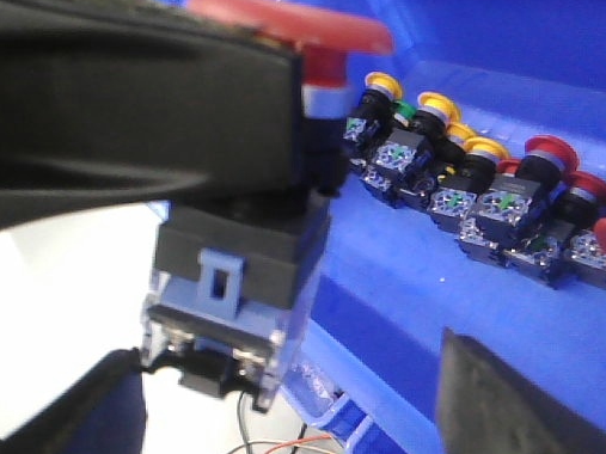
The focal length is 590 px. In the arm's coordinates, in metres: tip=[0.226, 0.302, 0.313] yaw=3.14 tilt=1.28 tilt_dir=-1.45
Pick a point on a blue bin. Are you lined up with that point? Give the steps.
Blue bin: pixel (570, 11)
Going straight down, the gripper lands at: (293, 385)
Error right in the picture ≈ 0.171 m
Error up in the picture ≈ 0.363 m
Picture right, in the arm's axes = (cos(yaw), sin(yaw)) = (cos(3.14), sin(3.14)) = (-1.000, 0.002)
Picture up, in the arm's axes = (-sin(yaw), cos(yaw)) = (-0.002, -1.000)
Move = error right × picture right + error up × picture up = 0.171 × (-1.000, 0.002) + 0.363 × (-0.002, -1.000) = (-0.172, -0.363) m
Target = tip + move = (0.226, 0.302) + (-0.172, -0.363) = (0.054, -0.061) m
Distance to move = √((-0.172)² + (-0.363)²) = 0.402 m
Lined up (within 0.02 m)? 0.402 ≥ 0.02, so no
